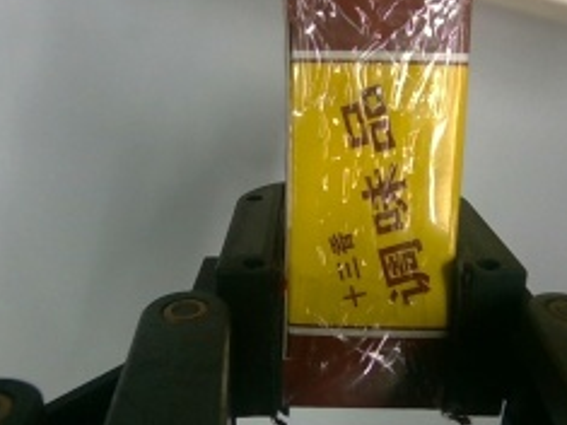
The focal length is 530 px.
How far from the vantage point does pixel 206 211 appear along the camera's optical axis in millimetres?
254

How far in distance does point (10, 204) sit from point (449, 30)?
0.24 meters

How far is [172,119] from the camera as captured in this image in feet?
0.81

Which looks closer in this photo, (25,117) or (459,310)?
(459,310)

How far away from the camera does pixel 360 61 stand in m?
0.08

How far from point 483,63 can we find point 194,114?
5.34 inches

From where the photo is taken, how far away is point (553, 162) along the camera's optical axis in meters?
0.24

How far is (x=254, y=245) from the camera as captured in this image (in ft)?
0.28

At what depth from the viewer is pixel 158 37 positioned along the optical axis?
0.24 metres

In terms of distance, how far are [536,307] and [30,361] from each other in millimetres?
264

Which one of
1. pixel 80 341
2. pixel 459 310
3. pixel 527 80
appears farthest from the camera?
pixel 80 341

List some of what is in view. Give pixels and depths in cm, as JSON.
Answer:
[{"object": "yellow box", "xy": [377, 182], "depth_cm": 8.2}]

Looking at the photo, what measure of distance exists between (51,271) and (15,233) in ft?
0.08

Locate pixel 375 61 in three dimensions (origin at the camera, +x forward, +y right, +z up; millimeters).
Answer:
(80, 14, 23)

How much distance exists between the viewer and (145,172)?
251mm

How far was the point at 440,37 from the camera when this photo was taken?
7.9cm

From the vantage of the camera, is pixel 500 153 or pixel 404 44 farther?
pixel 500 153

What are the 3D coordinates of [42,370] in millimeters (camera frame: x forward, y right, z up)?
(270, -123, -81)
